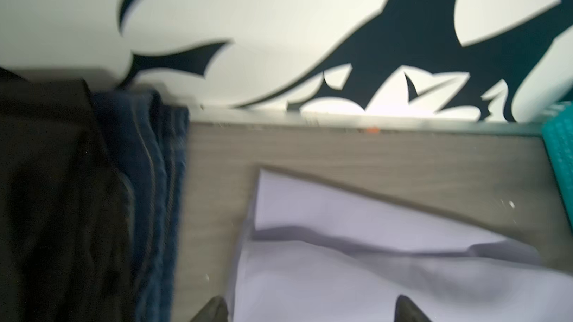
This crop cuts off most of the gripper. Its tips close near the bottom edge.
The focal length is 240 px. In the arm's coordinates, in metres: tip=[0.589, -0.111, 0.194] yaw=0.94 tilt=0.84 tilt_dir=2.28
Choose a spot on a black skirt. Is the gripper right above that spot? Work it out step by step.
Black skirt: pixel (34, 212)
Where the gripper would land: (265, 285)
Error right in the picture: about -0.152 m
Error up in the picture: about 0.046 m
Picture right, in the arm's axes = (cos(yaw), sin(yaw)) = (cos(0.94), sin(0.94)) = (0.590, 0.808)
Picture up, in the arm's axes = (-sin(yaw), cos(yaw)) = (-0.808, 0.590)
Move = error right * picture right + error up * picture up = -0.152 * (0.590, 0.808) + 0.046 * (-0.808, 0.590) = (-0.127, -0.096) m
Goal = tip + move = (0.589, -0.111) + (-0.127, -0.096) = (0.462, -0.207) m
Length of the move = sqrt((-0.127)^2 + (-0.096)^2) = 0.159 m
Lined up (within 0.02 m)? 0.159 >= 0.02, so no
